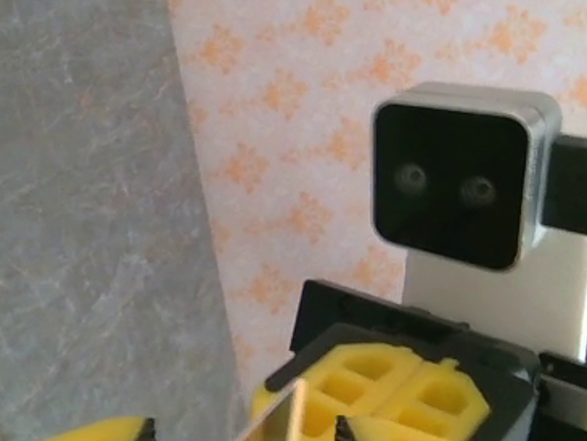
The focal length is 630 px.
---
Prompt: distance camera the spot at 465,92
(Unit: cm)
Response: About 16.5 cm.

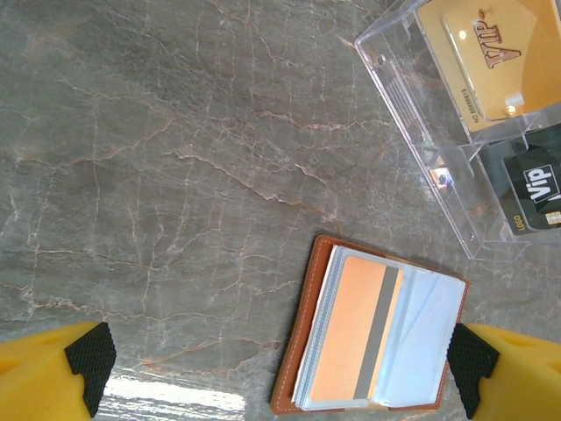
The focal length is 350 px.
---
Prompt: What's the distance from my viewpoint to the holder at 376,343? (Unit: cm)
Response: About 22.0 cm.

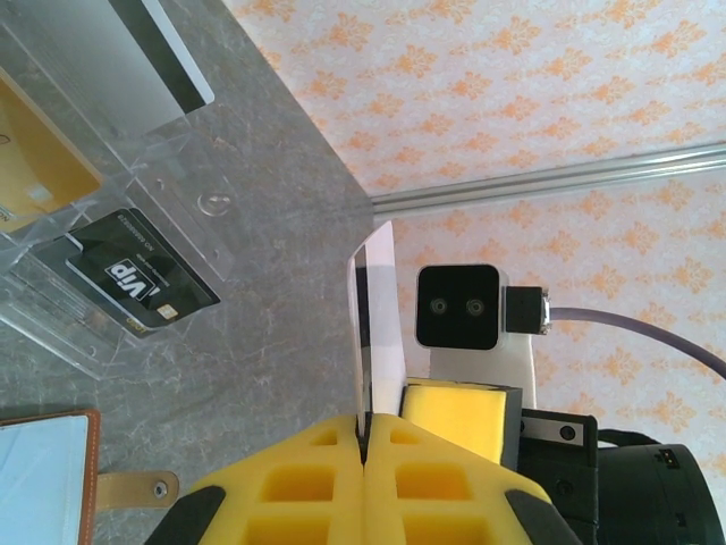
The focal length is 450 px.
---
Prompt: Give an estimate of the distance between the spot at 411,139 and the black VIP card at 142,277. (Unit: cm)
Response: About 57.0 cm.

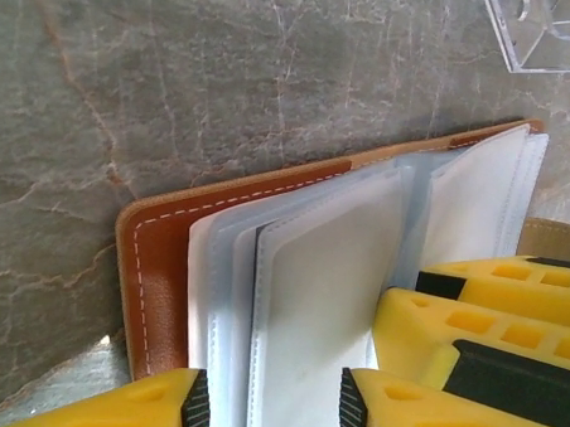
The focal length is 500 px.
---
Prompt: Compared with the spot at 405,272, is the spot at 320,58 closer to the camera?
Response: Yes.

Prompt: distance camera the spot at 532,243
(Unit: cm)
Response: About 21.1 cm.

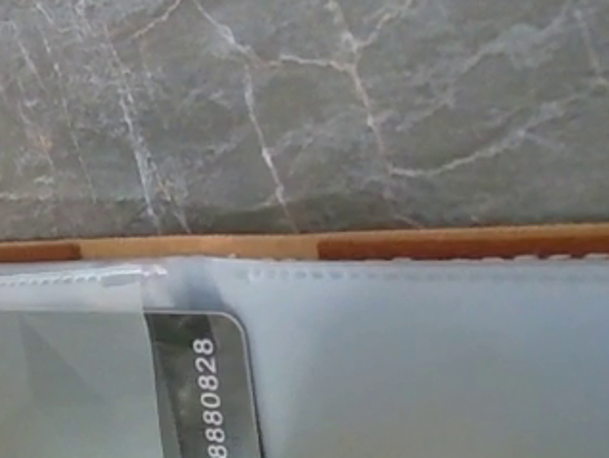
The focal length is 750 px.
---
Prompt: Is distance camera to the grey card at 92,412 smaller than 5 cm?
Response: No.

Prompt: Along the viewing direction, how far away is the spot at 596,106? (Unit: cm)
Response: About 6.7 cm.

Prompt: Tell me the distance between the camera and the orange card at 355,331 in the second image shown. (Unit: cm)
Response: About 21.0 cm.

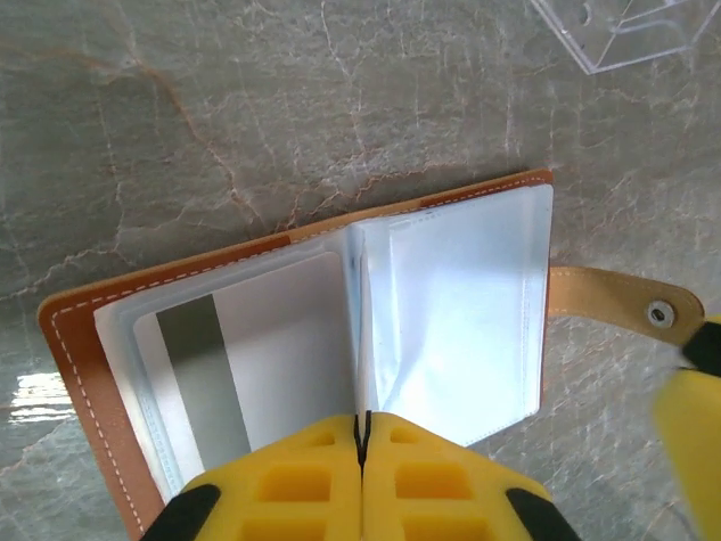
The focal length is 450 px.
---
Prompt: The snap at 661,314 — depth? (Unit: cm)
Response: About 14.5 cm.

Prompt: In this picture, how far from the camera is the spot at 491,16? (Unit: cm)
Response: About 13.7 cm.

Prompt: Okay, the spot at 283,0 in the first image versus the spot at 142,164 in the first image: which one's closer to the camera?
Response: The spot at 142,164 in the first image.

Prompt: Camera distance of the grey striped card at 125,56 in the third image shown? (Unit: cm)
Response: About 21.1 cm.

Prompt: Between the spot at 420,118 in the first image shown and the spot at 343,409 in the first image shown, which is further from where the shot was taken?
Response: The spot at 420,118 in the first image shown.

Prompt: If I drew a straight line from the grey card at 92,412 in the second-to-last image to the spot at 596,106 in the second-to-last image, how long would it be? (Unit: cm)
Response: About 7.1 cm.

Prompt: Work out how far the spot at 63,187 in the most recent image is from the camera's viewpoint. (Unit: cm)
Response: About 9.8 cm.

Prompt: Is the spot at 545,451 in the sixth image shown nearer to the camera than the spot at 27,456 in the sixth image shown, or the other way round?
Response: The spot at 27,456 in the sixth image shown.

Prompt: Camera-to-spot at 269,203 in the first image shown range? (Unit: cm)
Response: About 72.5 cm.

